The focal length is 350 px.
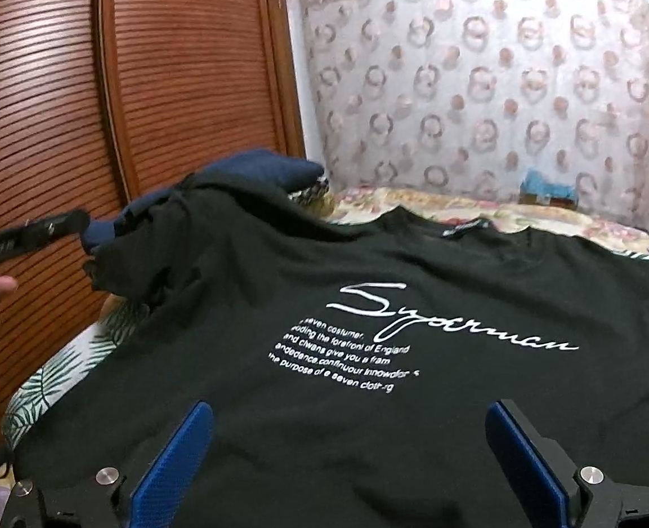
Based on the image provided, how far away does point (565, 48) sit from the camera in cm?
124.7

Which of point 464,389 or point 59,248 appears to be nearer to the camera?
point 464,389

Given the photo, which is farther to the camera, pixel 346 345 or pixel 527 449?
pixel 346 345

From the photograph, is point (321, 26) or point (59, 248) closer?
point (59, 248)

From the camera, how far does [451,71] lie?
5.456 ft

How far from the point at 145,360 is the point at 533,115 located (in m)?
2.01

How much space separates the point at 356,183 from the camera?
2297 millimetres

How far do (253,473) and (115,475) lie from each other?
0.14m

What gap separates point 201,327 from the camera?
32.4cm

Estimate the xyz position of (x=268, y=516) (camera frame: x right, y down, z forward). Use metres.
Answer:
(-0.033, 0.133, 0.150)

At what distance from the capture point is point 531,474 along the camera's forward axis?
6.8 centimetres

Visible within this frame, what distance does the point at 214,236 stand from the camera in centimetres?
38.4

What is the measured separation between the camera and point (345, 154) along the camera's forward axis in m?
2.25

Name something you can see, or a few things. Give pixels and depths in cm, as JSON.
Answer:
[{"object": "black T-shirt", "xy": [408, 271], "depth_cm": 34.8}]

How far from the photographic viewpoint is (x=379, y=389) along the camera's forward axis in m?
0.22

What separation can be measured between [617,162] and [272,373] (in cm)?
203.7

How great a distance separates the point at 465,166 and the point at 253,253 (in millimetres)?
1810

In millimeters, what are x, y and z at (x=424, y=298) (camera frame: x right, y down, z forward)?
(91, 31, 308)
